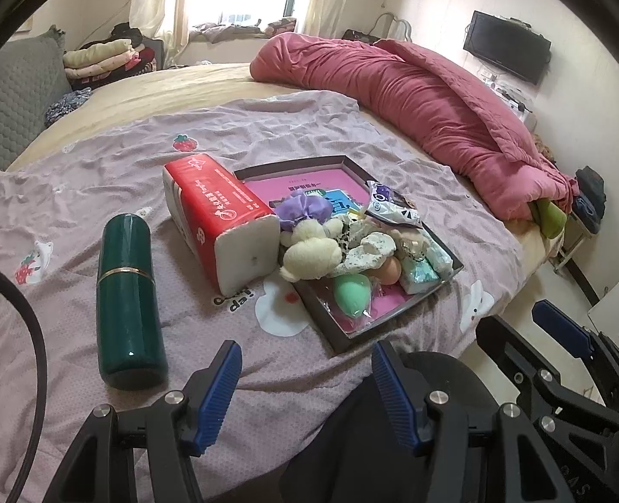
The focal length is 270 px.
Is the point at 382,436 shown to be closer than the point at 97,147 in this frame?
Yes

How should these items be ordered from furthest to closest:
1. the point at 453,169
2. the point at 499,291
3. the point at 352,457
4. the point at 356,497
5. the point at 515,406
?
the point at 453,169 > the point at 499,291 > the point at 352,457 > the point at 356,497 > the point at 515,406

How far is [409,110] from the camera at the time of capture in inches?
27.69

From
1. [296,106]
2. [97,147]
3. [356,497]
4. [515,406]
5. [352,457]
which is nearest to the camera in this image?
[515,406]

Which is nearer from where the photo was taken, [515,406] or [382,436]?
[515,406]

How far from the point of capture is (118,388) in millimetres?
166

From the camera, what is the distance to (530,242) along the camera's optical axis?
51.3cm

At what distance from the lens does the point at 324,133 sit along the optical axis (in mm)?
616

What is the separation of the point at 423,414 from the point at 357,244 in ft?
0.797

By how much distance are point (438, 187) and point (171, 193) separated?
0.513 metres

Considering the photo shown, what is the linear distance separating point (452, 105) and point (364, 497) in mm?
863

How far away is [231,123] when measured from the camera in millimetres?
588

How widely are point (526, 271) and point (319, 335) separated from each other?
0.555 metres

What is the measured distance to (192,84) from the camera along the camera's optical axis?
91.4 cm

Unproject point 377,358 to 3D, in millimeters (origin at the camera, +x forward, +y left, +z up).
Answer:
(105, -30, -46)

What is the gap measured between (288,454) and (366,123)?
834mm

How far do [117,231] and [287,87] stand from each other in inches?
39.80

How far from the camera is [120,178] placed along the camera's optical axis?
0.392 meters

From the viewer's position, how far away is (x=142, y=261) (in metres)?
0.236

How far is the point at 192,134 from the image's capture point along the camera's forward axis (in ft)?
1.718

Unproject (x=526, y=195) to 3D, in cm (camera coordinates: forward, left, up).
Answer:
(45.8, -50.8, 14.5)

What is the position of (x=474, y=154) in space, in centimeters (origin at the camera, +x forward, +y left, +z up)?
(54.9, -41.7, 25.8)

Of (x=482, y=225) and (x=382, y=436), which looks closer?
(x=382, y=436)
